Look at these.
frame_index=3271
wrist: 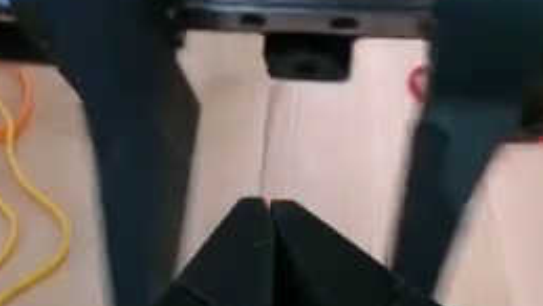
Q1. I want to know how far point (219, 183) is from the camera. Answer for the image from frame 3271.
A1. 26 centimetres.

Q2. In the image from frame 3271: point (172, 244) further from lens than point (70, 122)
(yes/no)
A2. No.

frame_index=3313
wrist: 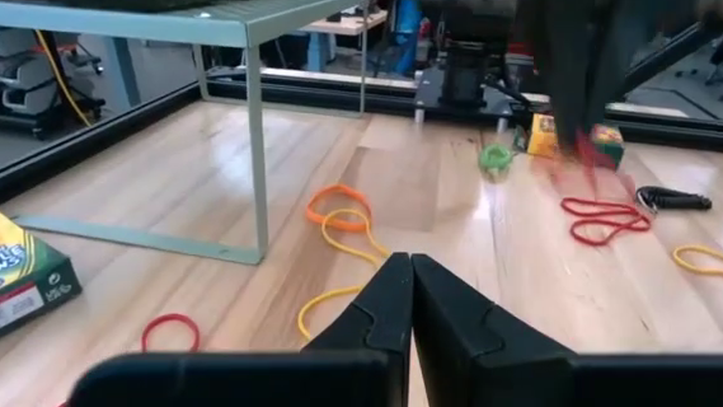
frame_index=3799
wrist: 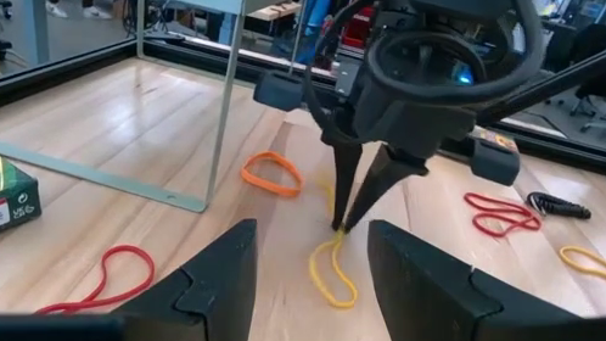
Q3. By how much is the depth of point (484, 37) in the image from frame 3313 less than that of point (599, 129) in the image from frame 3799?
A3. 335 centimetres.

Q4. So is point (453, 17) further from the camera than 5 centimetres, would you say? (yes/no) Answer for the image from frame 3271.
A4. Yes.

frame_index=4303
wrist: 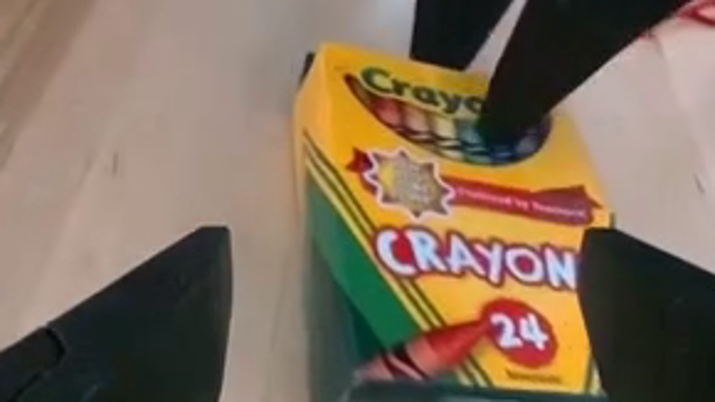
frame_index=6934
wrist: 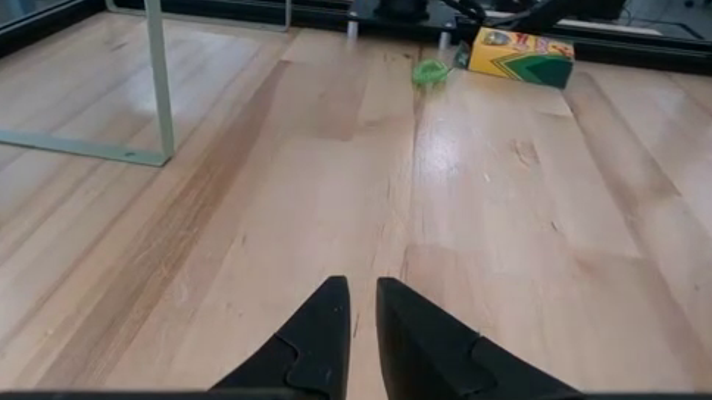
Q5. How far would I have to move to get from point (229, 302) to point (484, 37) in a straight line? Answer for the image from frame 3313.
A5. 41 centimetres.

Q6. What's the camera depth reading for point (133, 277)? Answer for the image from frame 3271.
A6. 13 centimetres.

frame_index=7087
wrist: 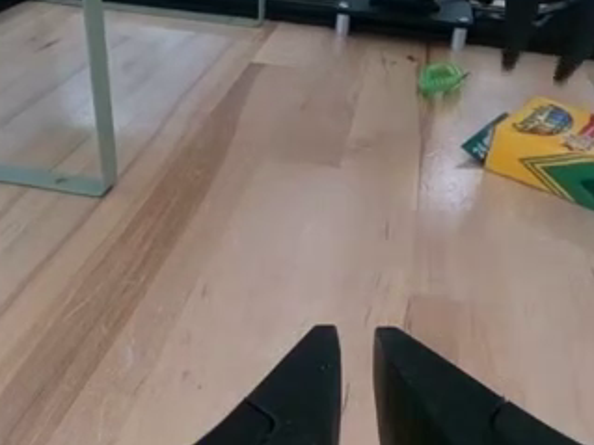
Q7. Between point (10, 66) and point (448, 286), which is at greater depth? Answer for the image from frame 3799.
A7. Point (10, 66).

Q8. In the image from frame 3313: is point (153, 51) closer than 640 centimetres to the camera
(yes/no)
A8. Yes.

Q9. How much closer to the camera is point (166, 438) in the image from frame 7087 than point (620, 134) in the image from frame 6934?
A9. 21 centimetres.

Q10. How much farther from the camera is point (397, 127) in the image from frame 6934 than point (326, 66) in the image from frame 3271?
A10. 22 centimetres.

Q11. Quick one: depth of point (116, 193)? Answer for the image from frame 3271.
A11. 13 centimetres.

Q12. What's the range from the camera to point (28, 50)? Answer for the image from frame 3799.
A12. 226 centimetres.

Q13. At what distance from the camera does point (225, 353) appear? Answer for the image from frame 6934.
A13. 19 centimetres.

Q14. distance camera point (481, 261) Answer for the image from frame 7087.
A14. 29 centimetres.

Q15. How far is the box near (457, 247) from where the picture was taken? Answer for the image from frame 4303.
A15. 17 centimetres.

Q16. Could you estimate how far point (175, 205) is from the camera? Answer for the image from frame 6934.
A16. 27 centimetres.

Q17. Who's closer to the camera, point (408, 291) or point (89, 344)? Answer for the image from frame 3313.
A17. Point (408, 291).

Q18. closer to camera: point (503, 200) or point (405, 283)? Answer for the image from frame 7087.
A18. Point (405, 283).

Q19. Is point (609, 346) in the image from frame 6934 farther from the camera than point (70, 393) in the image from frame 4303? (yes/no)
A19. Yes.

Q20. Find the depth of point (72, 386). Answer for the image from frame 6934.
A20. 17 centimetres.

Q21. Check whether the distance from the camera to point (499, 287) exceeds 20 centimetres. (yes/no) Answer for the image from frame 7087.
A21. Yes.

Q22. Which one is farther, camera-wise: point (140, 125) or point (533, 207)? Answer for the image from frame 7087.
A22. Point (140, 125).

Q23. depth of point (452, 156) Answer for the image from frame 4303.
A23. 19 centimetres.

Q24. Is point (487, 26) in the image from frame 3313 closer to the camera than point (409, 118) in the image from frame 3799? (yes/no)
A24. No.

